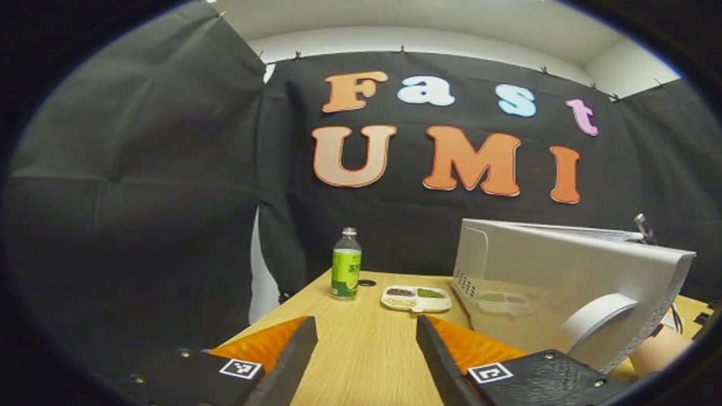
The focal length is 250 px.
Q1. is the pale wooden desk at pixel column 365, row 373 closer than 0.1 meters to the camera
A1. no

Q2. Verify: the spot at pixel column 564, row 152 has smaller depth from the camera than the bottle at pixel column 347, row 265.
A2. no

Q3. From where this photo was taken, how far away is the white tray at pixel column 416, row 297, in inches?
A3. 22.0 inches

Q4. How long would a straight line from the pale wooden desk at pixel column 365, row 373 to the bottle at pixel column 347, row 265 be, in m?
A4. 0.279 meters

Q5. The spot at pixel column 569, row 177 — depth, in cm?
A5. 76.3 centimeters

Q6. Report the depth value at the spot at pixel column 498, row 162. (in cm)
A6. 82.9 centimeters

